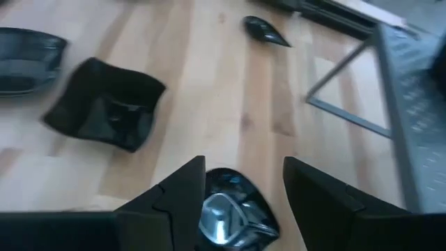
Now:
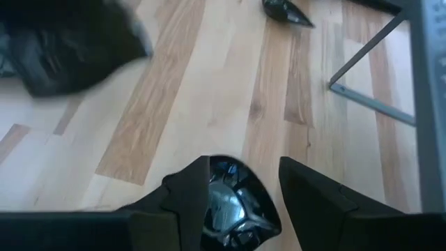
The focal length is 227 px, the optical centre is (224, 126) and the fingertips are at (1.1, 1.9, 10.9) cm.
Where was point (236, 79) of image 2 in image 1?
[225, 94]
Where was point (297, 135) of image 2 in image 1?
[283, 145]
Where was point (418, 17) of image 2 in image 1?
[380, 45]
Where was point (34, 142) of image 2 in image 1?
[29, 163]
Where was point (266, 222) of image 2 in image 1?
[266, 228]
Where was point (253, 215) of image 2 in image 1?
[253, 222]
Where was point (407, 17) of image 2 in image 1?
[371, 44]
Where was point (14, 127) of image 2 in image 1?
[4, 151]
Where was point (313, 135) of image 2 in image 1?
[297, 144]
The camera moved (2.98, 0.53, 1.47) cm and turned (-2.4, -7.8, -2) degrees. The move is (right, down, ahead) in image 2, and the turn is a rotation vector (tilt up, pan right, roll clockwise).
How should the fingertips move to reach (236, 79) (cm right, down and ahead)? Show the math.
Same point in image 1: (225, 94)
Lens distortion: small
Without the rotation = (225, 94) rotated by (2.4, 7.8, 2) degrees = (258, 84)
Parallax in x = 258 - 236 = 22 px
Pixels from centre = 258 - 224 = 34 px
Depth = (focal length × move right - pixels from centre × move ahead) / parallax = (227 × 2.98 - 34 × 1.47) / 22 = (676.46 - 49.98) / 22 = 626.48 / 22 = 28.5 cm
Right of the camera = (x - centre x) × depth / focal length = (236 - 224) × 28.5 / 227 = 1.5 cm
Down from the camera = (y - centre y) × depth / focal length = (79 - 126) × 28.5 / 227 = -5.9 cm
From the fingertips = (right, down, depth) - fingertips = (1.5, -5.9, 28.5) - (1.1, 1.9, 10.9) = (0.4, -7.8, 17.6) cm
Is that point where the fingertips would close? no
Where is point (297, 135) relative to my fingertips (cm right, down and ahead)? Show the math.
Same point in image 1: (283, 145)
Lens distortion: small
Without the rotation = (283, 145) rotated by (2.4, 7.8, 2) degrees = (317, 139)
Parallax in x = 317 - 297 = 20 px
Pixels from centre = 317 - 224 = 93 px
Depth = (focal length × move right - pixels from centre × move ahead) / parallax = (227 × 2.98 - 93 × 1.47) / 20 = (676.46 - 136.71) / 20 = 539.75 / 20 = 27.0 cm
Right of the camera = (x - centre x) × depth / focal length = (297 - 224) × 27.0 / 227 = 8.7 cm
Down from the camera = (y - centre y) × depth / focal length = (135 - 126) × 27.0 / 227 = 1.1 cm
From the fingertips = (right, down, depth) - fingertips = (8.7, 1.1, 27.0) - (1.1, 1.9, 10.9) = (7.6, -0.8, 16.1) cm
Is that point where the fingertips would close? no
